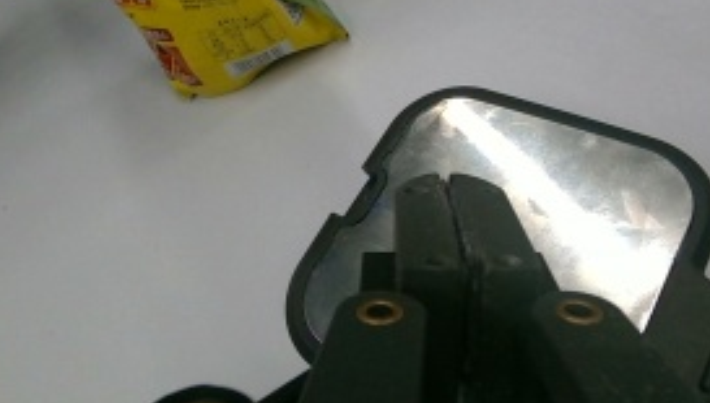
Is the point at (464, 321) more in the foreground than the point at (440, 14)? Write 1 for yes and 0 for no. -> 1
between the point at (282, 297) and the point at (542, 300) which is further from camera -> The point at (282, 297).
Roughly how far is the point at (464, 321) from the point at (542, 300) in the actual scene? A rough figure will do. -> Approximately 12 mm.
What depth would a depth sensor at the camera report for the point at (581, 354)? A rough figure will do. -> Approximately 62 mm.
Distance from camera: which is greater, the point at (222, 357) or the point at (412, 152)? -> The point at (222, 357).
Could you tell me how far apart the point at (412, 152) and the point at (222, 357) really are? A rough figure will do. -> Approximately 144 mm.
